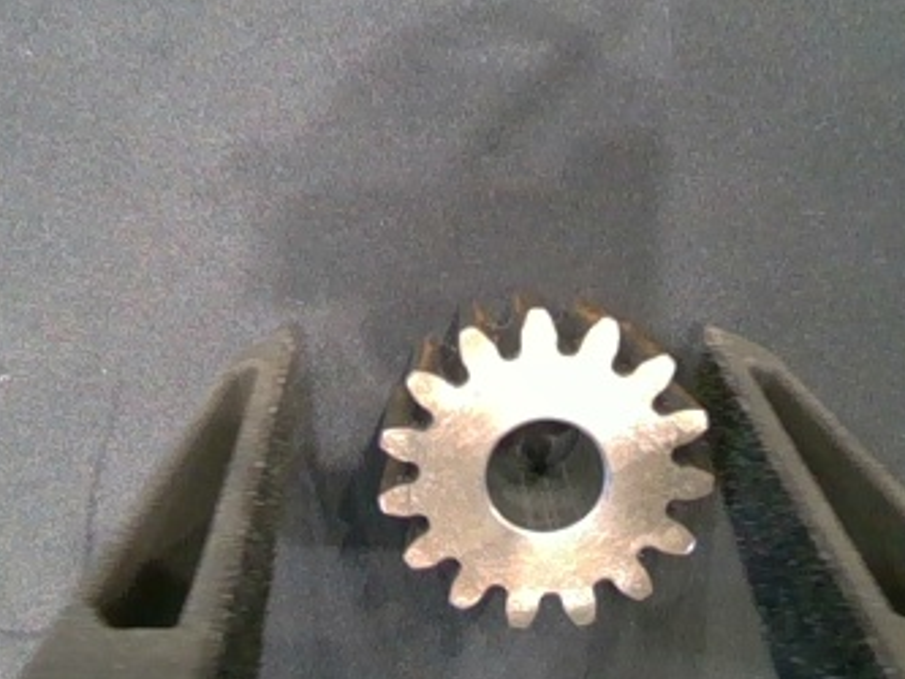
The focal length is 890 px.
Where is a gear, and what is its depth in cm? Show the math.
Position in the image: (539, 476)
Edges: (394, 460), (706, 473)
Size in pixels = √((706 − 394)² + (473 − 460)²) = 312 px
Real size ≈ 3.9 cm
Depth = focal length × real size ÷ size in pixels = 890 × 3.9 ÷ 312 = 11.1 cm
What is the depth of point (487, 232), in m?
0.129
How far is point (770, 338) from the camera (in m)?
0.131
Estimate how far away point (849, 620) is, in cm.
7.8
